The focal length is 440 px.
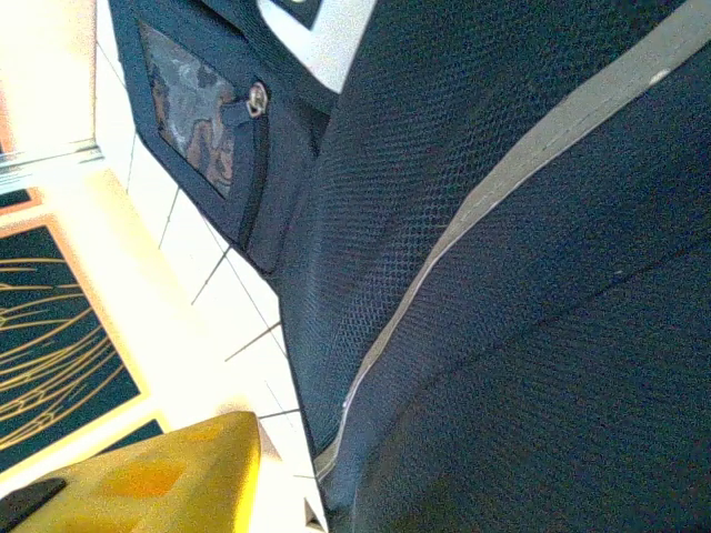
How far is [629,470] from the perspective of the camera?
0.213 feet

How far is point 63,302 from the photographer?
0.66 metres

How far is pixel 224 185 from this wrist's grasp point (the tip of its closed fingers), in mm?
211

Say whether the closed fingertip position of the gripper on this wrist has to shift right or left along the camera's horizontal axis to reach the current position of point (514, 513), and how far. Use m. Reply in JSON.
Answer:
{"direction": "right", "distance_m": 0.025}

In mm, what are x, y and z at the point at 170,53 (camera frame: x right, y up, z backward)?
(-102, 120, -240)

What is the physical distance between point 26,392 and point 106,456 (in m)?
0.69

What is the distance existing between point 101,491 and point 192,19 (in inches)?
8.39

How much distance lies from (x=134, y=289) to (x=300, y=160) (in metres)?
0.62

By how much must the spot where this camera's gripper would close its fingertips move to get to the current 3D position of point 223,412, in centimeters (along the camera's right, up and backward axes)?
(-21.8, -19.8, -62.6)

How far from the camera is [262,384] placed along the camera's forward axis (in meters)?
0.59

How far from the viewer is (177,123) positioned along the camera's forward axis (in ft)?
0.89

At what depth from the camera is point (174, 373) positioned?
0.70 meters

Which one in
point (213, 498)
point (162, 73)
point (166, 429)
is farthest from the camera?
point (166, 429)

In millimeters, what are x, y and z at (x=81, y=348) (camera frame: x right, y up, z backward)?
(-412, -116, -656)

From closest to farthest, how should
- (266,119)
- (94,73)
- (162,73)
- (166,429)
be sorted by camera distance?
(266,119), (162,73), (94,73), (166,429)

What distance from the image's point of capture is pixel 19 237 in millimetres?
664

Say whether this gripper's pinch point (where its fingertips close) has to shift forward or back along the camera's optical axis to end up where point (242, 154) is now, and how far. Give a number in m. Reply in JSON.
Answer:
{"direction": "forward", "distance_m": 0.145}

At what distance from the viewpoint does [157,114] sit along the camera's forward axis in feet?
0.93

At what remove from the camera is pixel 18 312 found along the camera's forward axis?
24.93 inches

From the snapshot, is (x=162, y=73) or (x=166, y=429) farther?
(x=166, y=429)

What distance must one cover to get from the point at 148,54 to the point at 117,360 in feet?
1.81

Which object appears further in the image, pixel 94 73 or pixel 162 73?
pixel 94 73

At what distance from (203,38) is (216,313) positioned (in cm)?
44.7

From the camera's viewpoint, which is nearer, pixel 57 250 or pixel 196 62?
pixel 196 62

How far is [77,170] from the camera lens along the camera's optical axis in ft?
2.38

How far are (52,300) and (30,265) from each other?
0.06 metres

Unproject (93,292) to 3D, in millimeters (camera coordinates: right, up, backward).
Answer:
(-413, -34, -688)
